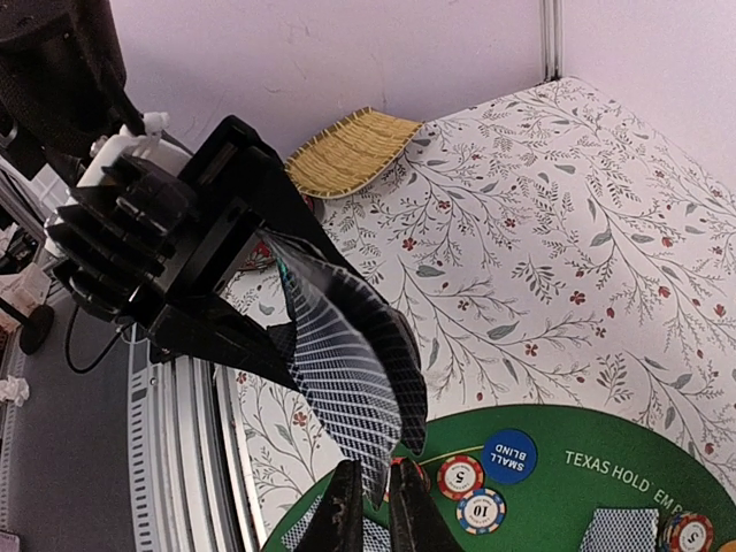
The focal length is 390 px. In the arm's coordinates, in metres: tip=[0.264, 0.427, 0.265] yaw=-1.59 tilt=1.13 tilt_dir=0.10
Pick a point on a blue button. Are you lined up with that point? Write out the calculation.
Blue button: at (510, 451)
Where the gripper would land if lowered vertically: (448, 515)
Offset right in the image ~ 0.057 m
Offset up in the image ~ 0.048 m
Image right, in the arm's axes = (cos(yaw), sin(yaw)) = (cos(-1.59), sin(-1.59)) = (-0.019, -1.000)
Image up, in the arm's axes = (-sin(yaw), cos(yaw)) = (1.000, -0.019)
Move = offset right * image right + offset up * image up = 0.057 * (-0.019, -1.000) + 0.048 * (1.000, -0.019) = (0.047, -0.058) m
New position = tip + move = (0.264, 0.427) + (0.047, -0.058) = (0.311, 0.369) m
Length of the move = sqrt(0.047**2 + (-0.058)**2) = 0.075 m
Lined up (within 0.02 m)? 0.075 >= 0.02, so no
